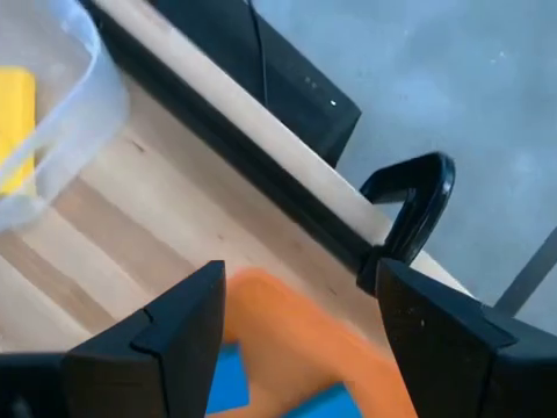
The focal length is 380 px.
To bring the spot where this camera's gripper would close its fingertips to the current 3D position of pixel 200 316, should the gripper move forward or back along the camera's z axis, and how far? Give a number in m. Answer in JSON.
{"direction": "back", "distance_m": 0.030}

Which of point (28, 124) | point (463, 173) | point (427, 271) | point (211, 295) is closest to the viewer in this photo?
point (211, 295)

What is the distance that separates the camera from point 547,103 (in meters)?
1.215

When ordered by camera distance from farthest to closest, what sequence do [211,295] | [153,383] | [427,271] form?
[427,271] > [211,295] > [153,383]

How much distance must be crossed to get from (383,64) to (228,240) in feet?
3.569

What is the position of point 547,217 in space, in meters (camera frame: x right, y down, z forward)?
(0.847, 0.028, 1.199)

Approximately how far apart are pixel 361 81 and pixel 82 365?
1222mm

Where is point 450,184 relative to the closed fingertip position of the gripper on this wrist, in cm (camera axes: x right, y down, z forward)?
(9.0, -3.3, 10.7)

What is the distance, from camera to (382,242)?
0.800 ft

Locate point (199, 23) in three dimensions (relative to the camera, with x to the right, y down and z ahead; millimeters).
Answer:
(-130, -301, 608)

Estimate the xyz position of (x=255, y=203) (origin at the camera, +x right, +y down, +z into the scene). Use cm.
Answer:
(-1.5, -0.3, 25.3)

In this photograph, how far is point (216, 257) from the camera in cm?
25.0

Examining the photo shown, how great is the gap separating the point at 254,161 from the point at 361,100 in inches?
39.67

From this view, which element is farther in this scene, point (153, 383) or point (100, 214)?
point (100, 214)

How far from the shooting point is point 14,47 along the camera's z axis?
24.0 centimetres

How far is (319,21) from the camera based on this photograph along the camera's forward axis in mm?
1153

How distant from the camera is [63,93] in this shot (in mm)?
242

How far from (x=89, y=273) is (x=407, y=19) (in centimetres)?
124.7

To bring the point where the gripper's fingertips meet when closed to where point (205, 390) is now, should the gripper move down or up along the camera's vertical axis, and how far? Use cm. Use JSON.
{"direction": "down", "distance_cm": 2.3}

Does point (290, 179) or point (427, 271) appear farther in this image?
point (427, 271)

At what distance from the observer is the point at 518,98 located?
1.206 m

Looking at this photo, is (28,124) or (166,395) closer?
(166,395)

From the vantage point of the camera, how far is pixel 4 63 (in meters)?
0.239

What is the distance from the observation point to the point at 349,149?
45.39 inches

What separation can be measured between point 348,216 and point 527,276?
1.202 m

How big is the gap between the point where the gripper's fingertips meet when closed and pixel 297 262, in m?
0.146

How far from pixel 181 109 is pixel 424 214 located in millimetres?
158
